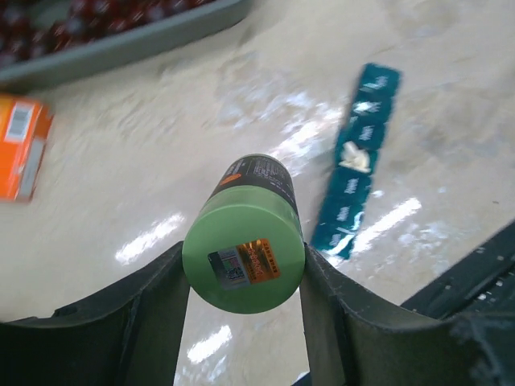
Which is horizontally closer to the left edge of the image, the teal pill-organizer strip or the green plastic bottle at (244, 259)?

the green plastic bottle

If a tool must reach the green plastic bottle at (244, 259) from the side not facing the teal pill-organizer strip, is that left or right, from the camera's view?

left

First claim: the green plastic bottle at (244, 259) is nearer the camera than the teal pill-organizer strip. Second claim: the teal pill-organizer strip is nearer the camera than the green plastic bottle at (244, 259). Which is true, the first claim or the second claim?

the first claim

